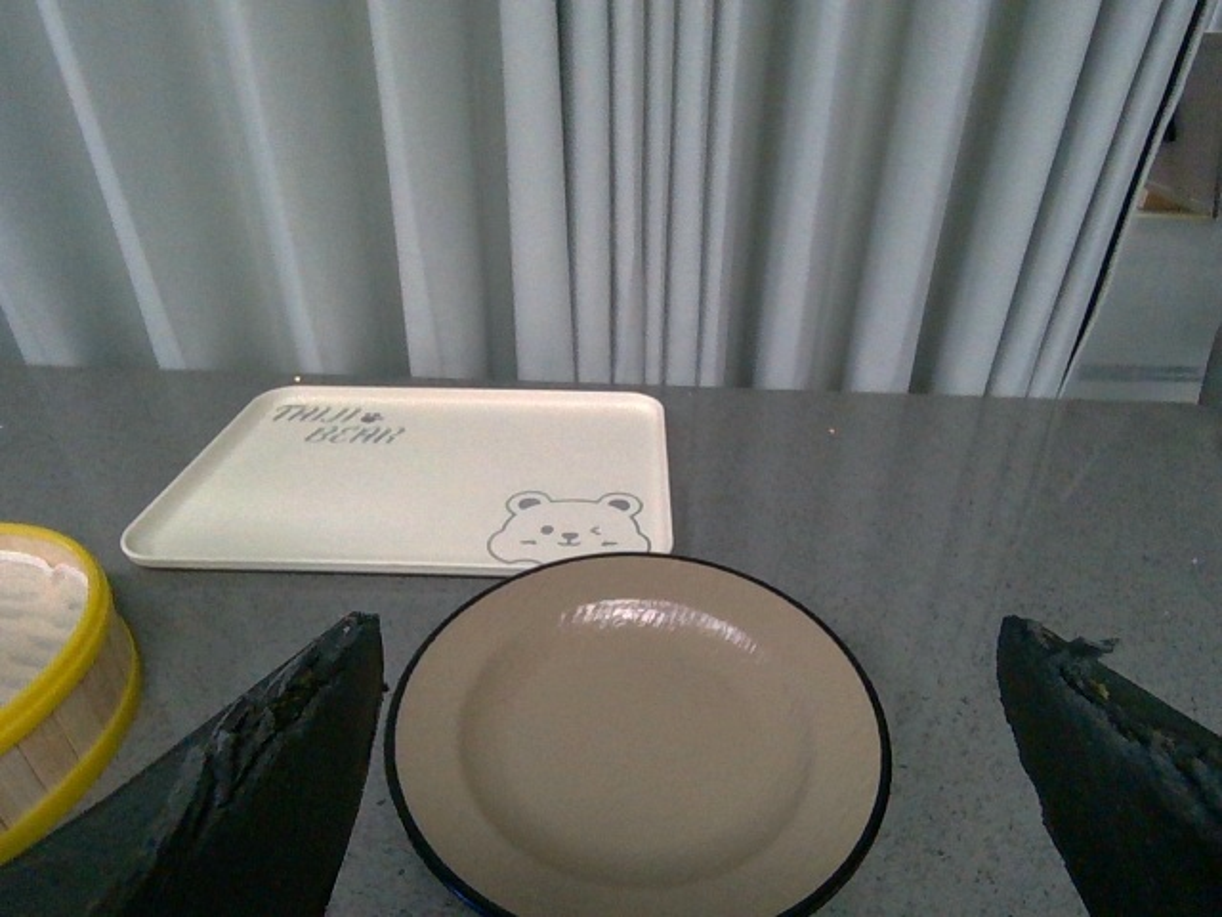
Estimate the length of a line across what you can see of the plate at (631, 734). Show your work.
Physical size ≈ 22.0 cm
Edge pixels: (388, 736), (886, 736)
Size in pixels = 886 - 388 = 498 px
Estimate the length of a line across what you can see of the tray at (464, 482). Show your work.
Physical size ≈ 38.0 cm
Edge pixels: (177, 476), (668, 485)
Size in pixels = √((668 - 177)² + (485 - 476)²) = 491 px
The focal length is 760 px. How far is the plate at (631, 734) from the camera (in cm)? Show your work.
Distance = focal length · physical size / size in pixels = 760 · 22.0 / 498 = 33.6 cm
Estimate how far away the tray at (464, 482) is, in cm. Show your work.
Distance = focal length · physical size / size in pixels = 760 · 38.0 / 491 = 58.8 cm
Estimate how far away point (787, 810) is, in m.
0.323
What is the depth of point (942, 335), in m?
0.736
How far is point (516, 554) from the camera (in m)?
0.513
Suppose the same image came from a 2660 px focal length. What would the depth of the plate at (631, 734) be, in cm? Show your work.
Distance = focal length · physical size / size in pixels = 2660 · 22.0 / 498 = 117.5 cm
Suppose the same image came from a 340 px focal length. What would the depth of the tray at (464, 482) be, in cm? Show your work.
Distance = focal length · physical size / size in pixels = 340 · 38.0 / 491 = 26.3 cm
